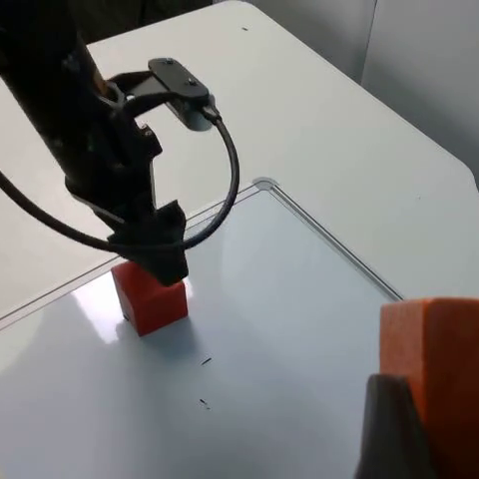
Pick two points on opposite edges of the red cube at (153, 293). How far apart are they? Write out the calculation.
Real size ≈ 6.4 cm
Edges: (119, 303), (185, 285)
Apparent size = √((185 − 119)² + (303 − 285)²) = 68 px
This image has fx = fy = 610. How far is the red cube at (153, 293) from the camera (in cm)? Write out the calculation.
Depth = focal length × real size / apparent size = 610 × 6.4 / 68 = 57.4 cm
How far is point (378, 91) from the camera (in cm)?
90.8
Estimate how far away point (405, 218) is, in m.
0.703
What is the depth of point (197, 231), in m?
0.649
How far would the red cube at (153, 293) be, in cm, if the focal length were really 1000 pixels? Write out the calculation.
Depth = focal length × real size / apparent size = 1000 × 6.4 / 68 = 94.1 cm
